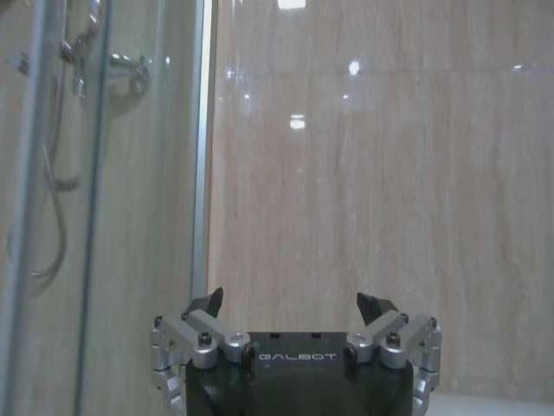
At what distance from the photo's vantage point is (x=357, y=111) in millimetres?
743

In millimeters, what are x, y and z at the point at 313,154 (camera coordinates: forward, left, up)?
(740, -90, 121)

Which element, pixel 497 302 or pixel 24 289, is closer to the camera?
pixel 24 289

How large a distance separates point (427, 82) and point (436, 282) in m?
0.391

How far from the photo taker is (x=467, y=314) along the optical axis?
664 millimetres

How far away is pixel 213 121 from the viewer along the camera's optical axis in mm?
774

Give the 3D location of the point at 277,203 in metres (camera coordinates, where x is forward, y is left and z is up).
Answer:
(0.731, 0.006, 0.025)

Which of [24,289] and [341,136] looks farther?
[341,136]

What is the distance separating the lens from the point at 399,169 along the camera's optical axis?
72.1 cm

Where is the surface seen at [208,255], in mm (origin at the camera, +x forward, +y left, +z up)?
(727, 186, -76)

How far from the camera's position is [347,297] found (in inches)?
27.11

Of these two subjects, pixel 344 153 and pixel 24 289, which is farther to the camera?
pixel 344 153

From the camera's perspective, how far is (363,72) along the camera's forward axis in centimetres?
75.1

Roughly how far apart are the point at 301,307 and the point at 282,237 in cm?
13.8

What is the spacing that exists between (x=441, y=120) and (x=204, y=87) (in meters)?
0.634

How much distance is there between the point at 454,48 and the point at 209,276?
788 millimetres

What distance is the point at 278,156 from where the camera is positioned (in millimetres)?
746

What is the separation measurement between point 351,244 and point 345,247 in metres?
0.016

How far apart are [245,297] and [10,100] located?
78.5 cm

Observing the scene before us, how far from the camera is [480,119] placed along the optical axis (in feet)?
2.354

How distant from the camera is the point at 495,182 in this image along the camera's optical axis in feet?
2.297
